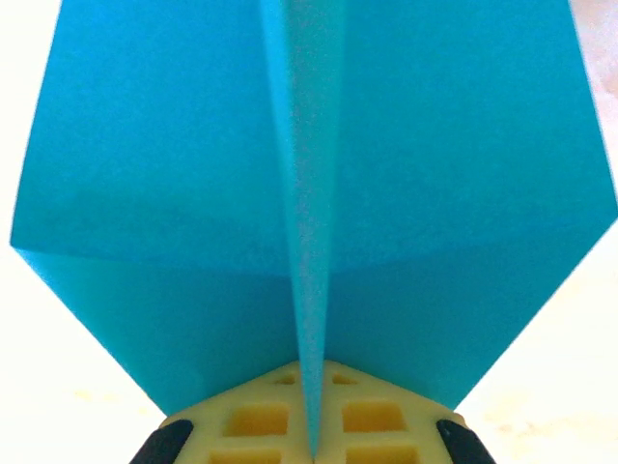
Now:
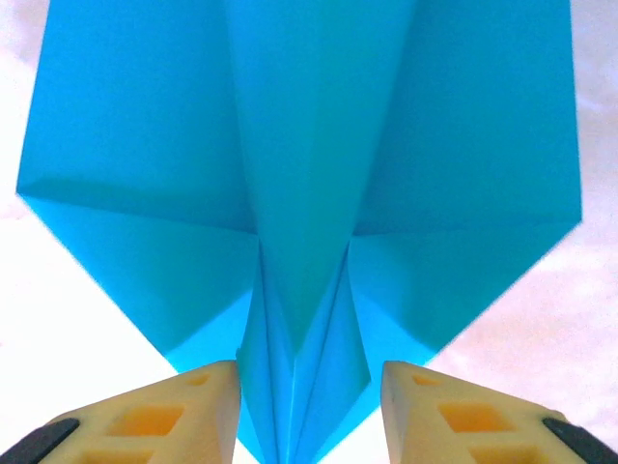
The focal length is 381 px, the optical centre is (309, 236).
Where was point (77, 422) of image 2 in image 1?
on the gripper
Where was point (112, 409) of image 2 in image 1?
on the gripper
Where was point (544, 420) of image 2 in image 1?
on the gripper
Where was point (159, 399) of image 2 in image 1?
on the gripper
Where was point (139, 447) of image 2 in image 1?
on the gripper
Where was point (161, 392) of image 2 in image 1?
on the gripper
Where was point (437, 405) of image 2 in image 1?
on the gripper
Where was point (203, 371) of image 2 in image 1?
on the gripper
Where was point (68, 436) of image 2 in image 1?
on the gripper
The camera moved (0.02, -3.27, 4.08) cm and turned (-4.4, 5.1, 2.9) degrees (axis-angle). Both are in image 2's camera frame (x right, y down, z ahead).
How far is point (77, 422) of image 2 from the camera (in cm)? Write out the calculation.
Same point in image 1: it moves with the camera, so can't triangulate
Estimated depth ≈ 6.3 cm
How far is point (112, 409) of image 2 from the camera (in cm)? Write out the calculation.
Same point in image 1: it moves with the camera, so can't triangulate
Estimated depth ≈ 6.8 cm
